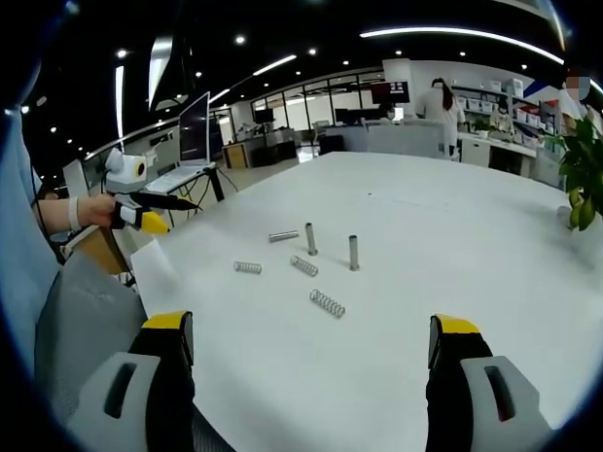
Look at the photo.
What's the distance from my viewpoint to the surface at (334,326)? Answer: Depth: 22.7 centimeters.
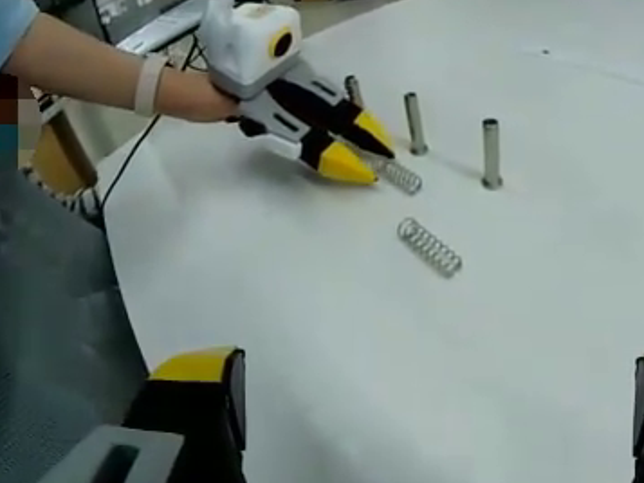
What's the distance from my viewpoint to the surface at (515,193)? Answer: Depth: 26.4 centimeters.
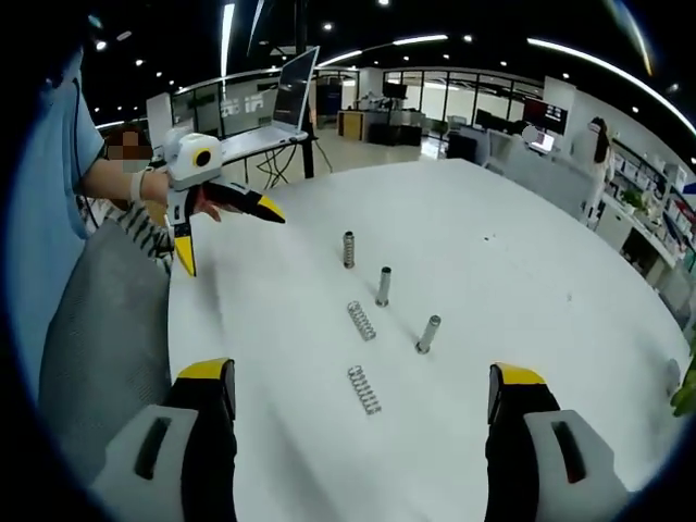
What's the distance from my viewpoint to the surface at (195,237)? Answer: Depth: 41.9 centimeters.
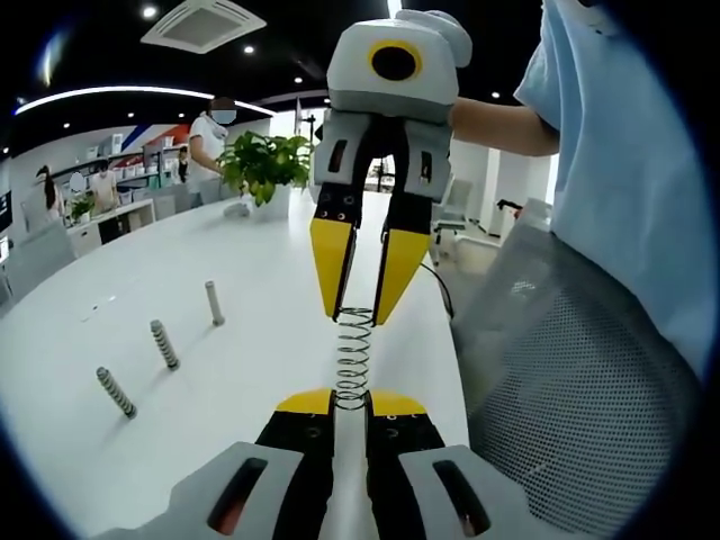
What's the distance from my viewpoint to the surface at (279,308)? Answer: Depth: 31.4 centimeters.
